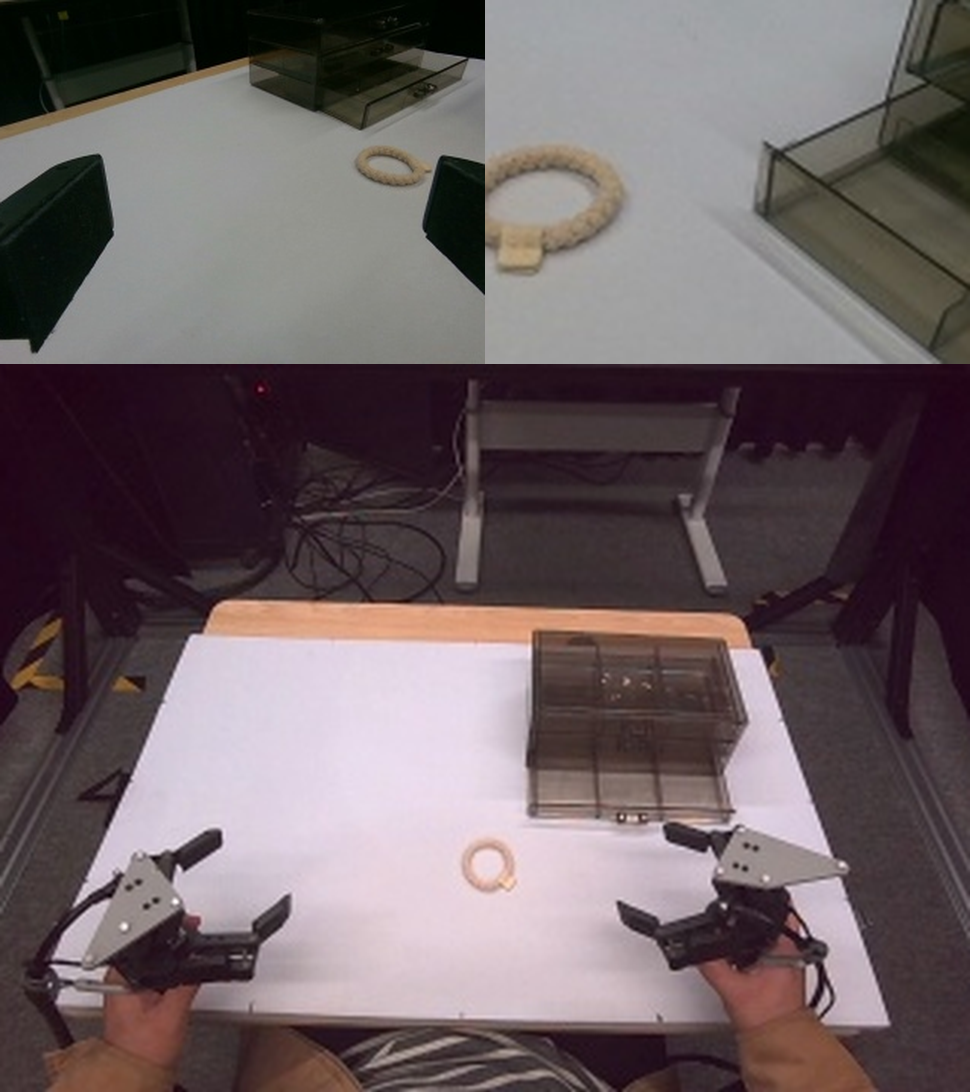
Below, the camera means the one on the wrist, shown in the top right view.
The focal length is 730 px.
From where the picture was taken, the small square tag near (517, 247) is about 23 centimeters away.
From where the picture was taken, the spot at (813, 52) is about 38 centimeters away.
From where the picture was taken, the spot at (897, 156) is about 30 centimeters away.
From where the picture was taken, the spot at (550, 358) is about 20 centimeters away.
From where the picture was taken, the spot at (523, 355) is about 20 centimeters away.
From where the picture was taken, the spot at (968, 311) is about 21 centimeters away.
